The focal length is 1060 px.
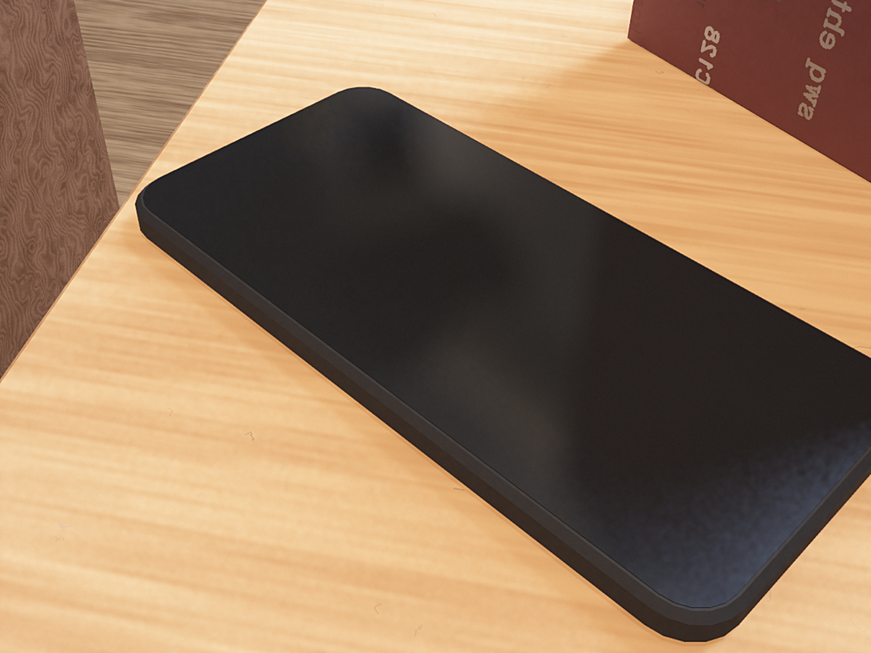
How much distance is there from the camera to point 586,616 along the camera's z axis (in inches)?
6.70

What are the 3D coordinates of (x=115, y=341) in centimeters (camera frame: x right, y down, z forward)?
(-6.4, 0.3, 21.3)

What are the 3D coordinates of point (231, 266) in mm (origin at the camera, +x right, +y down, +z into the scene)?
(-42, -12, 218)

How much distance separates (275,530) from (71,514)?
35mm

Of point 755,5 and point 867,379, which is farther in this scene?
point 755,5

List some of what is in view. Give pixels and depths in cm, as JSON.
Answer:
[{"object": "phone", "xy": [534, 350], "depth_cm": 20.3}]

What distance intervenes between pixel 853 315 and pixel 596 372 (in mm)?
64

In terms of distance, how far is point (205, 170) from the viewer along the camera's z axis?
24.3cm

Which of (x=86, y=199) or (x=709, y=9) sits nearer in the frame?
(x=709, y=9)

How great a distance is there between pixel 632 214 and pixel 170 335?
0.109 metres

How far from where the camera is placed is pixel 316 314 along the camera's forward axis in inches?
8.21

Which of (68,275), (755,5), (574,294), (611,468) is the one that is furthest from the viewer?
(68,275)

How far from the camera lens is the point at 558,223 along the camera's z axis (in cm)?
23.2

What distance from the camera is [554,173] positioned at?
26.0 cm

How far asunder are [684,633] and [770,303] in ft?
0.255

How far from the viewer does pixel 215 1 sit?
1819 millimetres

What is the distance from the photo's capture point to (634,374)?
199 millimetres

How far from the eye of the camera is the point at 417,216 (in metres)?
0.232
